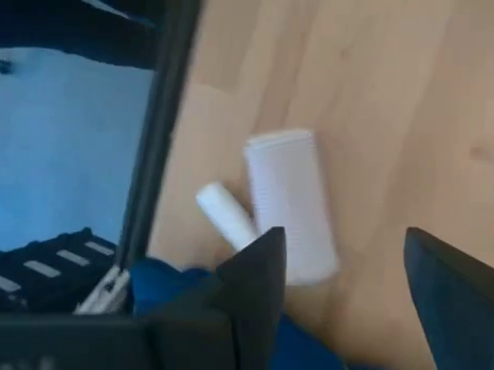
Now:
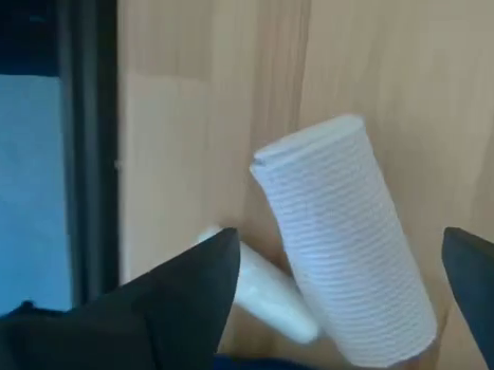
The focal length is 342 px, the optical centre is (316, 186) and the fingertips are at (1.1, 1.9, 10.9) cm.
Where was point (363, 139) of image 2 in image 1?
[310, 143]
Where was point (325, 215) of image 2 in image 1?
[277, 181]
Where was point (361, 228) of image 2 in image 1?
[298, 193]
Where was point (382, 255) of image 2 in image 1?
[308, 210]
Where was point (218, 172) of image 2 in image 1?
[228, 148]
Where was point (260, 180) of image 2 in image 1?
[248, 155]
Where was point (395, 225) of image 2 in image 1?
[318, 194]
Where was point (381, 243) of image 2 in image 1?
[308, 203]
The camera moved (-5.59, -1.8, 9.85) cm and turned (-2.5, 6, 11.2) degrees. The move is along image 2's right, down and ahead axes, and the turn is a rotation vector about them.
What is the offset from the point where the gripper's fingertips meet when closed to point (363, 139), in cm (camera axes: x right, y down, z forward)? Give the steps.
In image 1: (310, 143)
Lens distortion: small
With the camera's turn undone = (310, 143) rotated by (2.5, -6, -11.2) degrees = (264, 133)
Disparity in x = 264 - 363 = -99 px
Pixels from centre = 264 - 316 = -52 px
Depth = (focal length * move right - pixels from centre * move ahead) / disparity = (342 * (-5.59) - (-52) * 9.85) / (-99) = (-1911.78 - (-512.2)) / (-99) = -1399.58 / (-99) = 14.1 cm
Right of the camera = (x - centre x) * depth / focal length = (363 - 316) * 14.1 / 342 = 1.9 cm
Down from the camera = (y - centre y) * depth / focal length = (139 - 186) * 14.1 / 342 = -1.9 cm
From the fingertips = (right, down, depth) - fingertips = (1.9, -1.9, 14.1) - (1.1, 1.9, 10.9) = (0.8, -3.8, 3.2) cm
Would the fingertips close on that exact spot? no
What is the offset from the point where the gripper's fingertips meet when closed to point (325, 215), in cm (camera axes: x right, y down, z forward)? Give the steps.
In image 1: (277, 181)
Lens distortion: small
With the camera's turn undone = (277, 181) rotated by (2.5, -6, -11.2) degrees = (239, 177)
Disparity in x = 239 - 325 = -86 px
Pixels from centre = 239 - 316 = -77 px
Depth = (focal length * move right - pixels from centre * move ahead) / disparity = (342 * (-5.59) - (-77) * 9.85) / (-86) = (-1911.78 - (-758.45)) / (-86) = -1153.33 / (-86) = 13.4 cm
Right of the camera = (x - centre x) * depth / focal length = (325 - 316) * 13.4 / 342 = 0.4 cm
Down from the camera = (y - centre y) * depth / focal length = (215 - 186) * 13.4 / 342 = 1.1 cm
From the fingertips = (right, down, depth) - fingertips = (0.4, 1.1, 13.4) - (1.1, 1.9, 10.9) = (-0.7, -0.8, 2.5) cm
Would the fingertips close on that exact spot? no
